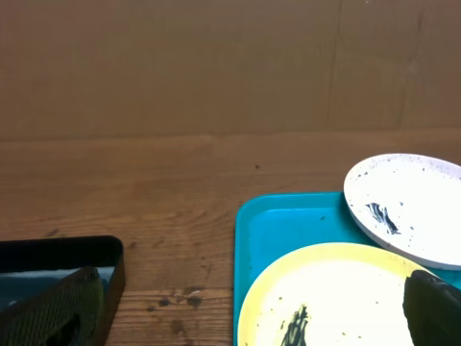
Work out how far left or right the tray seen at (285,221) is from the claw. Round it. Don't use digits. -> right: four centimetres
What advance is still needed to bring the fingertips level with the white plate seen at (428,208)? Round it. Don't use digits. -> twenty-five centimetres
Range to the tray seen at (285,221)? Round it. Don't use digits. -> thirty-eight centimetres
How far apart sideways are the gripper tips and the white plate seen at (428,208), and in what direction? Round it. Don't use digits. -> right: twenty-one centimetres
